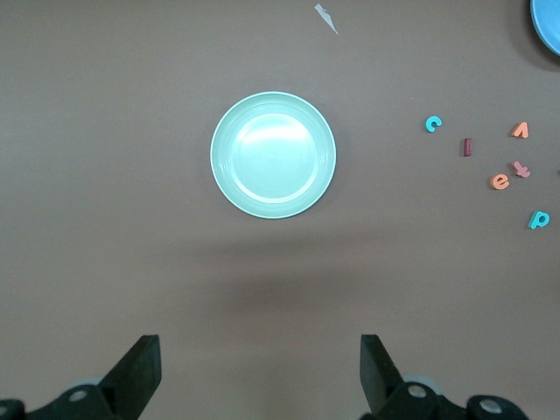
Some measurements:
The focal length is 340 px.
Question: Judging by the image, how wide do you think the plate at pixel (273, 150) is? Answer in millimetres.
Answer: Approx. 196 mm.

